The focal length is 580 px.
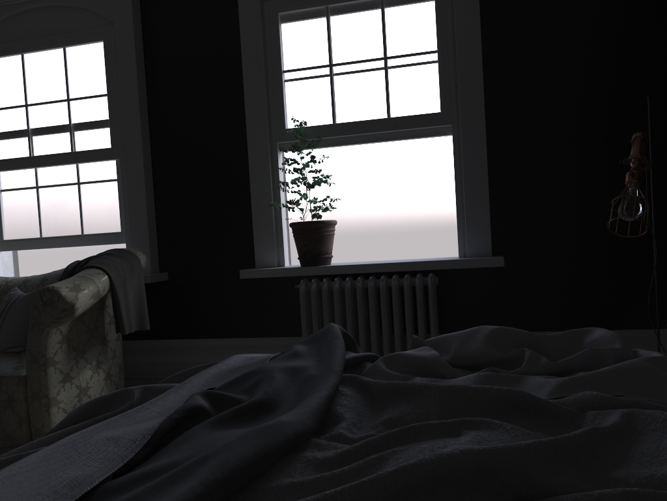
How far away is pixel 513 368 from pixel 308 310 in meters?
2.88

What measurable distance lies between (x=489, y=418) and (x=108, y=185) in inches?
178

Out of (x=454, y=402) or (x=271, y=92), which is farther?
(x=271, y=92)

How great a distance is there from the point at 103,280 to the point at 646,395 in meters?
3.09

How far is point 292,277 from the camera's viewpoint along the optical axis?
4732mm

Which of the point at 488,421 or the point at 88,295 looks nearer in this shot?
the point at 488,421

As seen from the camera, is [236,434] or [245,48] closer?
[236,434]

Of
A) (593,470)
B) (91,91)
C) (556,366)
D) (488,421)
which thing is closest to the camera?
(593,470)

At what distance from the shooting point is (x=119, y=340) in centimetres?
408

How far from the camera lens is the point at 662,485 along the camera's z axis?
0.92 m

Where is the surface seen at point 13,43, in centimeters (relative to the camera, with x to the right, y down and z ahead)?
(-282, -192, 509)

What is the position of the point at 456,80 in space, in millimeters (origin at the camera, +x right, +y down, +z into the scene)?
(912, -1340, 4269)

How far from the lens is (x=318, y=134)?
14.8ft

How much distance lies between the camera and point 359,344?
4.25 m

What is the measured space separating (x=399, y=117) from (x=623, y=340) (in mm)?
3088

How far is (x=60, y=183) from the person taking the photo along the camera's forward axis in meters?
5.14

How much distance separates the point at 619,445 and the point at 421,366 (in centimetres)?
67

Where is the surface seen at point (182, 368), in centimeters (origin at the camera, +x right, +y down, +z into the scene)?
(-130, 92, 495)

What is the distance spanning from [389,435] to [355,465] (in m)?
0.13

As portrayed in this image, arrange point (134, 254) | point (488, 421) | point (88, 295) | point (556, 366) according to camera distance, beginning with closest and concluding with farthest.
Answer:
point (488, 421)
point (556, 366)
point (88, 295)
point (134, 254)

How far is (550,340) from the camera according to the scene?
5.40ft

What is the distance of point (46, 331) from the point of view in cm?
333

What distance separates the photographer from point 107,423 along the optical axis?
1333 millimetres
